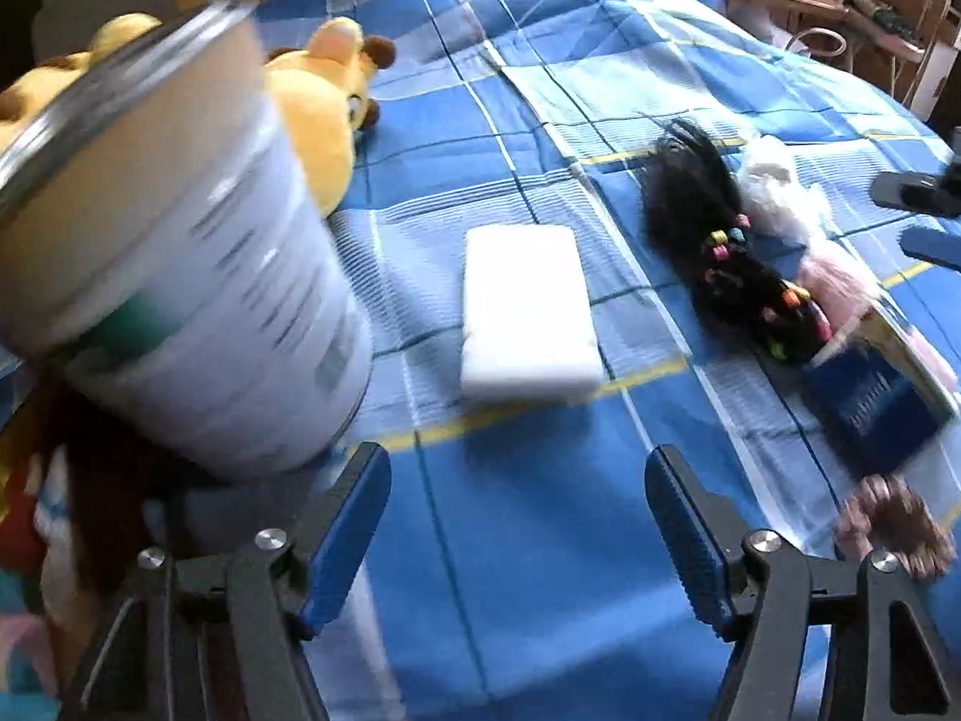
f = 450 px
the white sponge block broader than 3 centimeters
Answer yes or no.
yes
Out of the blue checked bedspread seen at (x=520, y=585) and the white tin, which one is the farther away?
the blue checked bedspread
Which of the bag and the blue box is the camera farther from?
the bag
